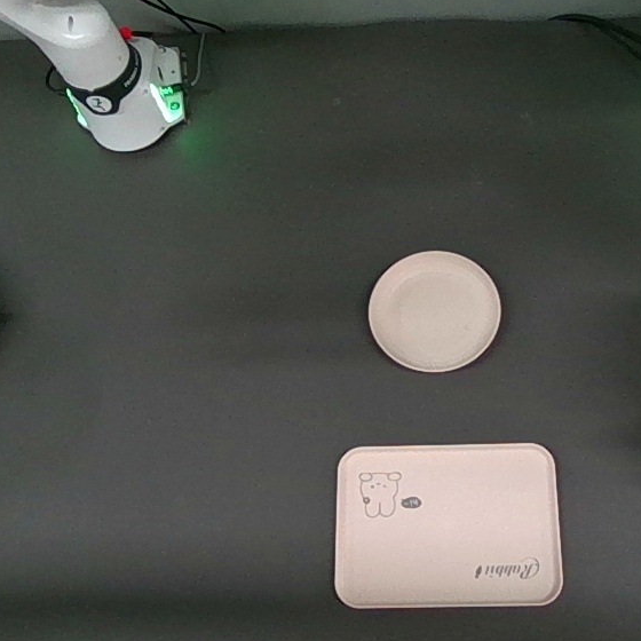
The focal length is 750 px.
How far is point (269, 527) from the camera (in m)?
1.038
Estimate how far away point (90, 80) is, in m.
1.121
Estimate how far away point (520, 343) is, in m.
1.118
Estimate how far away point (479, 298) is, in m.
1.141
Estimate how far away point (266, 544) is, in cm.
103.1
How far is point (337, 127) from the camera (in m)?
1.255
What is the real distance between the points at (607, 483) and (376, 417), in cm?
34.0
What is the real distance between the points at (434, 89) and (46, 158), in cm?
67.0
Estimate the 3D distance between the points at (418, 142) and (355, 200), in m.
0.147
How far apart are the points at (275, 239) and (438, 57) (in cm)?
43.8
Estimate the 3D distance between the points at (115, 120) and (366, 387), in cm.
60.2
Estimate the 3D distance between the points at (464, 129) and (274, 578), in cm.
76.7
